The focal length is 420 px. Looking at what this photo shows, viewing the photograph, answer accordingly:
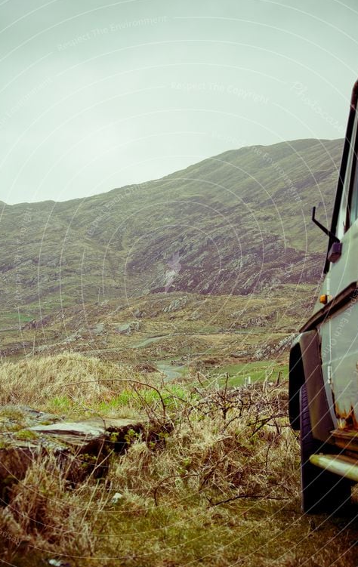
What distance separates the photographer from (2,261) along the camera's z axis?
1804 inches

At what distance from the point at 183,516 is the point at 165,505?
0.18 metres

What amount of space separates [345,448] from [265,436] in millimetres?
2452

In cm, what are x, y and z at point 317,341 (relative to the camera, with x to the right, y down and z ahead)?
(96, 40, 294)

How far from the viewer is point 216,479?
3.44 m

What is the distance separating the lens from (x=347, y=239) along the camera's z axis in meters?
2.60

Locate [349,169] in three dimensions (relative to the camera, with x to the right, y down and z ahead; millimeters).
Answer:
(1193, -799, 3007)

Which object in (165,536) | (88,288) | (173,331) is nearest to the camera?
(165,536)

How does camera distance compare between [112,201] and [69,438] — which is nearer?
[69,438]

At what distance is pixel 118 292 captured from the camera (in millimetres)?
37753

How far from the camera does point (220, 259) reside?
4302 centimetres

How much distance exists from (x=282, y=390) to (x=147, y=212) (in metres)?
47.8

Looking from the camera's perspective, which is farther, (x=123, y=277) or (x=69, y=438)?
(x=123, y=277)

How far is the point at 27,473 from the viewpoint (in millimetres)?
2553

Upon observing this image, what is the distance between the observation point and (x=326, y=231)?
9.77 feet

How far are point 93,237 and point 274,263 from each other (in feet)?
68.0

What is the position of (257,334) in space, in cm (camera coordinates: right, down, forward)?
(323, 210, 1732)

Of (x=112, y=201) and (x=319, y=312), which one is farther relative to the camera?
(x=112, y=201)

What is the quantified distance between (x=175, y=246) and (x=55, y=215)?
17.1 meters

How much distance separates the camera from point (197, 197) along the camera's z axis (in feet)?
165

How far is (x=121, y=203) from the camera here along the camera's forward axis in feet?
173

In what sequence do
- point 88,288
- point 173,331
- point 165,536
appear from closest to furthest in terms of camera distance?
point 165,536 < point 173,331 < point 88,288

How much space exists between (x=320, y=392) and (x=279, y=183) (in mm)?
55177
